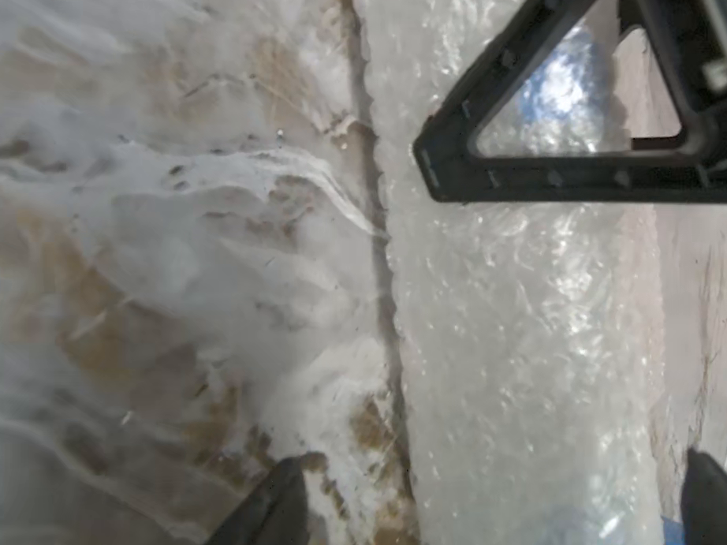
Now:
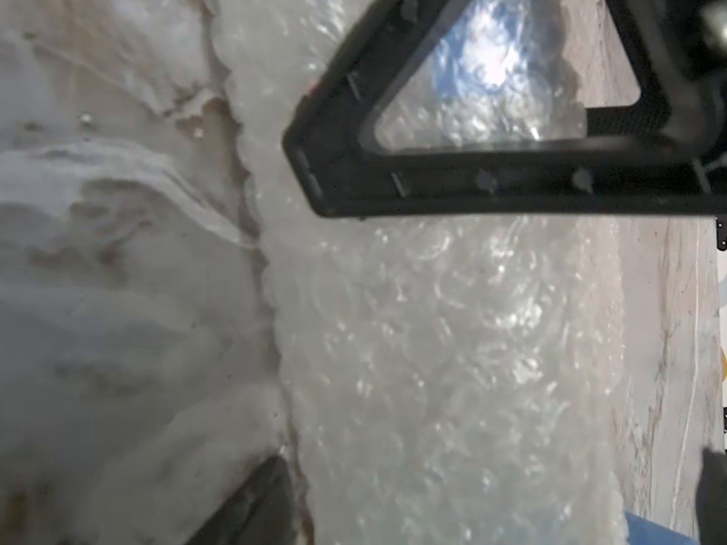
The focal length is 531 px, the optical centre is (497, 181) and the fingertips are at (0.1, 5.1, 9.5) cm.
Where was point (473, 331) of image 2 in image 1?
[540, 289]
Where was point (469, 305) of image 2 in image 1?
[538, 269]
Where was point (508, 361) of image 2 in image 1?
[566, 314]
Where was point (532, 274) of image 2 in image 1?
[585, 251]
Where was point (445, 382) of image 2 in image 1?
[518, 327]
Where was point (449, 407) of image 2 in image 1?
[521, 346]
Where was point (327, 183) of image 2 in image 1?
[442, 176]
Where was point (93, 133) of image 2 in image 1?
[283, 143]
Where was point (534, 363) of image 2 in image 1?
[585, 317]
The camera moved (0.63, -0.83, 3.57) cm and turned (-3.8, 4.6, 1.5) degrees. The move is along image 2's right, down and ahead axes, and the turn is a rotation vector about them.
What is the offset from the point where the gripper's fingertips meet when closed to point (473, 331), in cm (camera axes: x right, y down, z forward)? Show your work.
In image 1: (540, 289)
Lens distortion: small
With the camera's turn undone = (540, 289) rotated by (3.8, -4.6, -1.5) degrees = (499, 252)
Shift in y = 252 - 331 = -79 px
Pixels from centre = 252 - 181 = 71 px
Depth = (focal length * move down - pixels from centre * move ahead) / shift = (531 * (-0.83) - 71 * 3.57) / (-79) = (-440.73 - 253.47) / (-79) = -694.2 / (-79) = 8.8 cm
Right of the camera ~ -0.4 cm
Down from the camera ~ 2.3 cm
From the fingertips = (right, down, depth) - fingertips = (-0.4, 2.3, 8.8) - (0.1, 5.1, 9.5) = (-0.5, -2.8, -0.7) cm
Between the fingers? no
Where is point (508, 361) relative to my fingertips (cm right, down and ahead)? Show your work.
In image 1: (566, 314)
Lens distortion: small
With the camera's turn undone = (566, 314) rotated by (3.8, -4.6, -1.5) degrees = (525, 275)
Shift in y = 275 - 361 = -86 px
Pixels from centre = 275 - 181 = 94 px
Depth = (focal length * move down - pixels from centre * move ahead) / shift = (531 * (-0.83) - 94 * 3.57) / (-86) = (-440.73 - 335.58) / (-86) = -776.31 / (-86) = 9.0 cm
Right of the camera ~ 0.2 cm
Down from the camera ~ 2.9 cm
From the fingertips = (right, down, depth) - fingertips = (0.2, 2.9, 9.0) - (0.1, 5.1, 9.5) = (0.1, -2.2, -0.5) cm
Between the fingers? no
